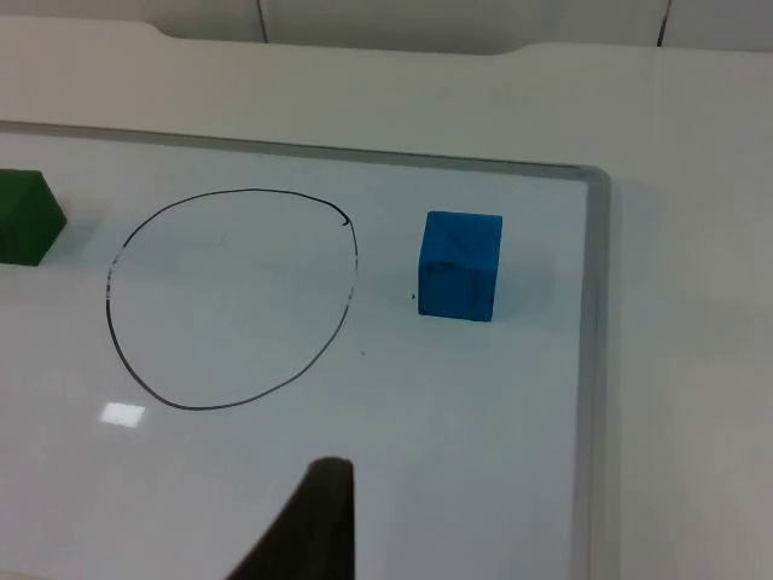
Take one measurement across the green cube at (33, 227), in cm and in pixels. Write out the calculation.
Physical span: about 6.7 cm
Edges: (33, 170), (33, 265)
Span in pixels = 265 - 170 = 95 px
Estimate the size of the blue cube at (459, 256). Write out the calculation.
Physical span: about 6.9 cm
Edges: (452, 318), (464, 213)
Span in pixels = sqrt((464 - 452)^2 + (318 - 213)^2) = 106 px
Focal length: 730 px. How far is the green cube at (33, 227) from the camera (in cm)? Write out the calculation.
Depth = focal length * physical span / span in pixels = 730 * 6.7 / 95 = 51.5 cm
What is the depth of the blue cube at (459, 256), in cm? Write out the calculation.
Depth = focal length * physical span / span in pixels = 730 * 6.9 / 106 = 47.5 cm
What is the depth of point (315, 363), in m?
0.464
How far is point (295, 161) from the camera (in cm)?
60.4
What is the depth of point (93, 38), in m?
0.769
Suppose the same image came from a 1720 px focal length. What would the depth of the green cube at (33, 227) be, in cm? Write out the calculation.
Depth = focal length * physical span / span in pixels = 1720 * 6.7 / 95 = 121.3 cm
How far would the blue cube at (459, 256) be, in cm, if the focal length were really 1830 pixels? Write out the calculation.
Depth = focal length * physical span / span in pixels = 1830 * 6.9 / 106 = 119.1 cm
